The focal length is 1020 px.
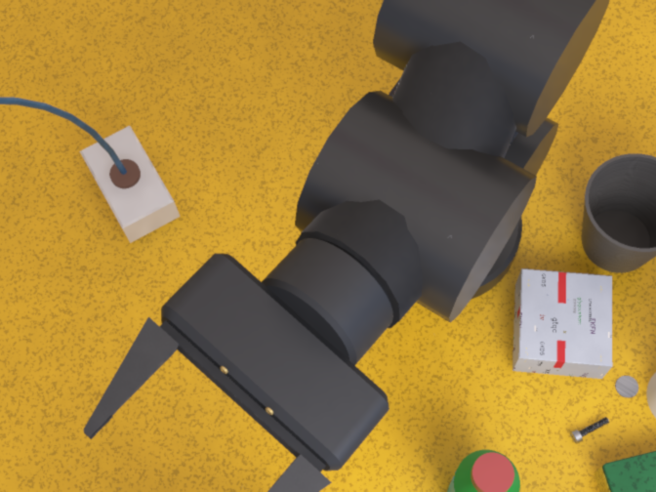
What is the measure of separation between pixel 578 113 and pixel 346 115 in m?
0.444

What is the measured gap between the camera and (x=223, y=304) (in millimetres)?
575

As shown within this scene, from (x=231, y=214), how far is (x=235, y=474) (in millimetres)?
244

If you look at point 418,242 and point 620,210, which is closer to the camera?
point 418,242

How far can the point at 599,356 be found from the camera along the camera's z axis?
0.852 m

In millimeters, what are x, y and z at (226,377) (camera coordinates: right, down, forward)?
(-57, 74, 570)

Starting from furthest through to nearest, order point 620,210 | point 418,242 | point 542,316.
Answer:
point 620,210, point 542,316, point 418,242

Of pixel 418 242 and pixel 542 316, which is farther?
pixel 542 316

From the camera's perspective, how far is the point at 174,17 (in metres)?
1.046

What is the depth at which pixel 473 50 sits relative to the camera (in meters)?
0.614

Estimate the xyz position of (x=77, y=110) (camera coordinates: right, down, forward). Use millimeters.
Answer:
(-249, -134, 1007)

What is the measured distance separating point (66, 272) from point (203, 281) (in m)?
0.403

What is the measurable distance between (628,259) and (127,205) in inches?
17.46

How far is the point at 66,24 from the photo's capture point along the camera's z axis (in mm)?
1047

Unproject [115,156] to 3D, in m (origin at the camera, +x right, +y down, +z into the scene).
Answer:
(-0.191, -0.080, 0.912)

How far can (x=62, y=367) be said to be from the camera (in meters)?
0.907

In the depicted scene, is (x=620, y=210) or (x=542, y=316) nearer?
(x=542, y=316)

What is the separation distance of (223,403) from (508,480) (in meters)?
0.271

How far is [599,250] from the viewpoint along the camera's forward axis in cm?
88.4

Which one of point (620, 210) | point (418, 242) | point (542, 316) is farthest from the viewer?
point (620, 210)

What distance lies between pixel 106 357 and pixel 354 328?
40.2 cm

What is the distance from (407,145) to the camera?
602mm

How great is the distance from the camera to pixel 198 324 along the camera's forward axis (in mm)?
567
